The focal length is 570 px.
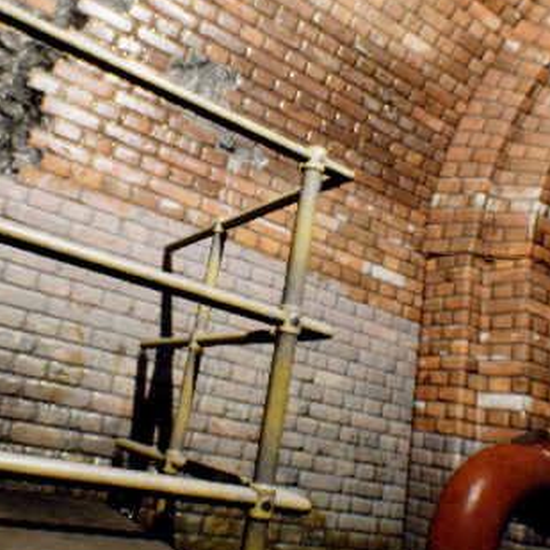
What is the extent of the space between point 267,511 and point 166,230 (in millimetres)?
1776

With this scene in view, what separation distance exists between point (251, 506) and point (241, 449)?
1.64 meters

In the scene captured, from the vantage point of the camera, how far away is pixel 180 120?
3007mm

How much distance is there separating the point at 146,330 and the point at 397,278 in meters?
1.77

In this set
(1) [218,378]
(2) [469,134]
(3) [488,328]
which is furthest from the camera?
(2) [469,134]

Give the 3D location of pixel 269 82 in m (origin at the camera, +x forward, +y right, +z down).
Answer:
(3.28, -0.04, -1.14)

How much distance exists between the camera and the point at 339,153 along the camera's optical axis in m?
3.58

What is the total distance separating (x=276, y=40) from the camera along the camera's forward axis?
3241 mm

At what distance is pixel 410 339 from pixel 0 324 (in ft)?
8.23

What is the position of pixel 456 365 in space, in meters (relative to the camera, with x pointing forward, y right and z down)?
(3.53, 1.07, 0.53)

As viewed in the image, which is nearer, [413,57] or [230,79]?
[230,79]

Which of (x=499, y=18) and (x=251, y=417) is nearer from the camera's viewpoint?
(x=251, y=417)

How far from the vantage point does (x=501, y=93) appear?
378cm

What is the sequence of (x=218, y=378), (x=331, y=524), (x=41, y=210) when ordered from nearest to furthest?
(x=41, y=210)
(x=218, y=378)
(x=331, y=524)

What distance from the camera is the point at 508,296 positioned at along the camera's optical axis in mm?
3550

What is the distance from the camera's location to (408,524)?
3.51 metres

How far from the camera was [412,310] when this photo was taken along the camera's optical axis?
3.87 m

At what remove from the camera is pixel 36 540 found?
5.56ft

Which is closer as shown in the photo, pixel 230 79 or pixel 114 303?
pixel 114 303

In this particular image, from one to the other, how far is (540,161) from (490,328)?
42.4 inches

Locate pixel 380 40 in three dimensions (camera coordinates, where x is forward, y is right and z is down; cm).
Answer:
(352, 65, -149)

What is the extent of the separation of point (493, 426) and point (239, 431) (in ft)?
4.83

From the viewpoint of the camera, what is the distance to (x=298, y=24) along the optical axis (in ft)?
10.7
